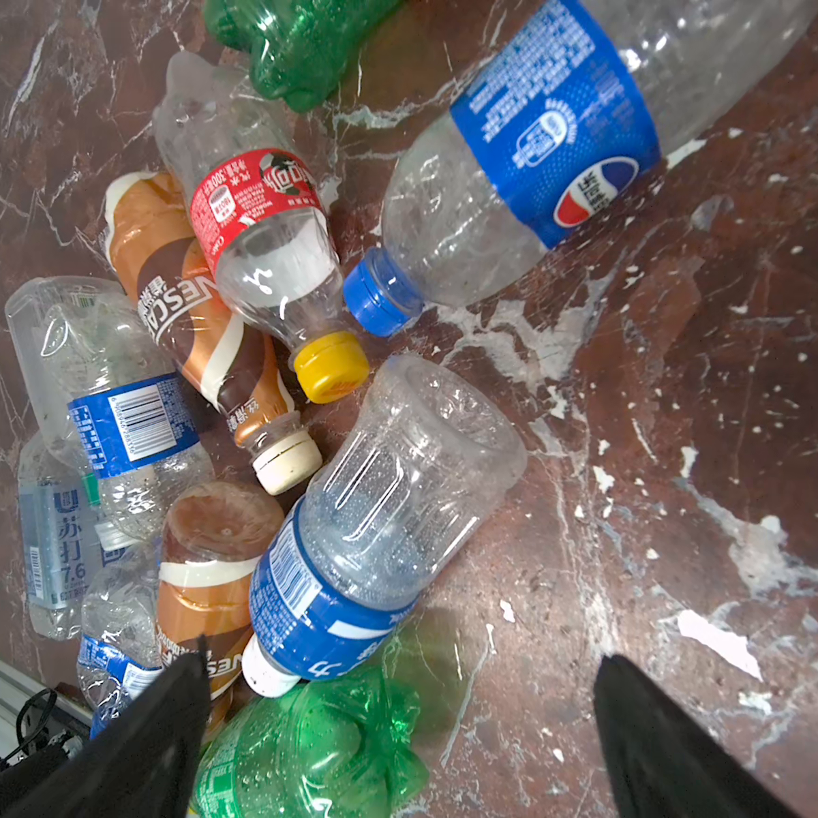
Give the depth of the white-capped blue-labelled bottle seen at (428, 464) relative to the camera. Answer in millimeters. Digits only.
144

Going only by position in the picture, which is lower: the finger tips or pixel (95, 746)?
pixel (95, 746)

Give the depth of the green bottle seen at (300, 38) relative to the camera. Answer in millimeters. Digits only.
190

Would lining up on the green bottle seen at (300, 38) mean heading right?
no

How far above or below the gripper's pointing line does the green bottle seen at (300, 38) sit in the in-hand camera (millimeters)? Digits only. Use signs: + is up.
131

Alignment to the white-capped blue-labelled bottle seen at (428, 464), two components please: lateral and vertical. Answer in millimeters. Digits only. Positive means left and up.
-12, 9

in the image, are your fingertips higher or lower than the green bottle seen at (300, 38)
lower

